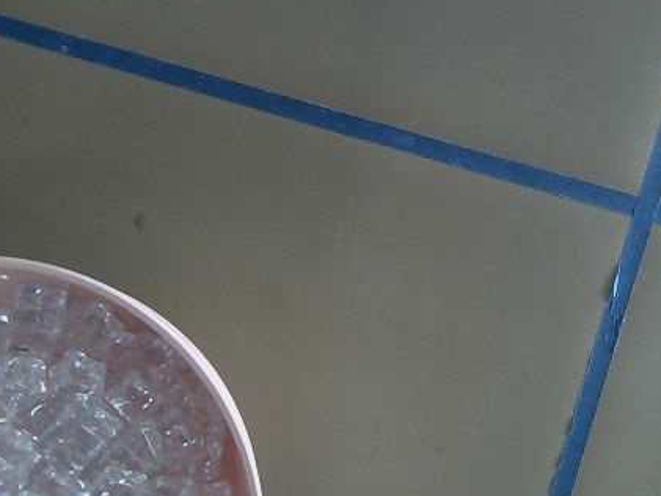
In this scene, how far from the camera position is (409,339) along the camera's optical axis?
0.350 metres

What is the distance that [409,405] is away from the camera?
1.151ft

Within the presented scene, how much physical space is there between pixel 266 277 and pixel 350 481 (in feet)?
0.353

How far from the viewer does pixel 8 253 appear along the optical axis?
1.182ft

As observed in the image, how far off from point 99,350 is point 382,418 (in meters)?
0.135

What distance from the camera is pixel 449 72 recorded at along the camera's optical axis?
34.8 centimetres

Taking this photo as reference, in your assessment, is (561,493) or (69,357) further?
(561,493)

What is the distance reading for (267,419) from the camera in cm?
35.4

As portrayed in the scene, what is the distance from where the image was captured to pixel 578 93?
0.345 m

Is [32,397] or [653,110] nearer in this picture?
[32,397]

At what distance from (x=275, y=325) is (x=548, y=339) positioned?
133 millimetres

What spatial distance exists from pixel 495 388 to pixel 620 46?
0.175 m

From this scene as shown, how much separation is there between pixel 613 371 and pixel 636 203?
82mm

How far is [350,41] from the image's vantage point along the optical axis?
0.350m

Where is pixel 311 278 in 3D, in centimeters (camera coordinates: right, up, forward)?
(-0.9, -1.5, 35.2)

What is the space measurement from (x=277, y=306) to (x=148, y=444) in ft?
0.282

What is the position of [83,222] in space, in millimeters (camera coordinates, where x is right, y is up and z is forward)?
(-119, 13, 357)

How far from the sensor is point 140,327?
1.046 ft

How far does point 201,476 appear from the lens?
12.44 inches

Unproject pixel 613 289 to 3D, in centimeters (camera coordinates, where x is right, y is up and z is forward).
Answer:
(13.6, -2.0, 34.5)
